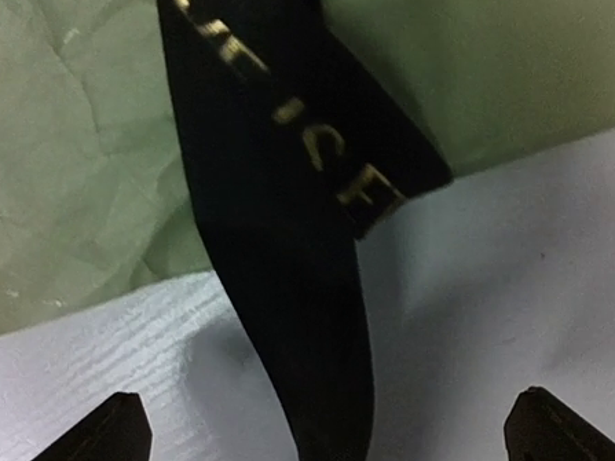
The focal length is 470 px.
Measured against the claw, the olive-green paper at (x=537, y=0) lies right.
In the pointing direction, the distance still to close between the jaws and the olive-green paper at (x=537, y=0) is 1.3 cm.
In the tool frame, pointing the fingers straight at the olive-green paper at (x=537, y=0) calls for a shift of 3.2 cm to the right and 8.4 cm up.
